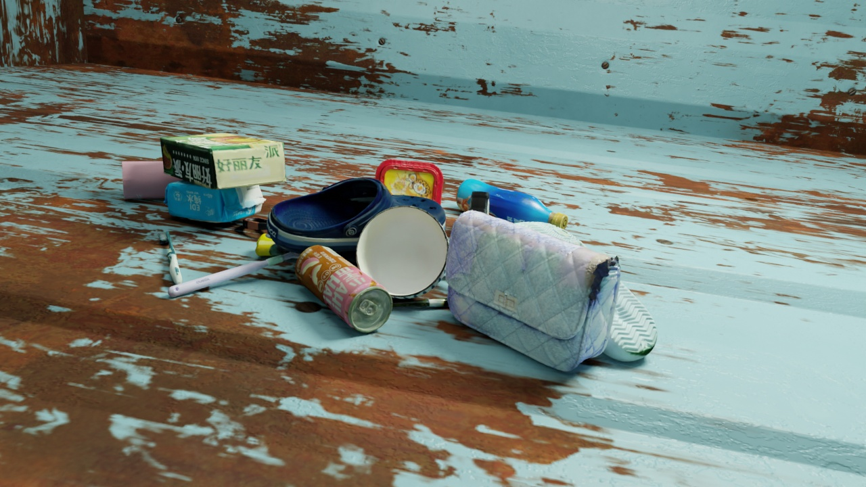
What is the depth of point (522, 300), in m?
0.650
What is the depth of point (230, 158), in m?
0.948
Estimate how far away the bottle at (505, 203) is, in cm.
113.8
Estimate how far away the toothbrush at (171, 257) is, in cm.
82.7
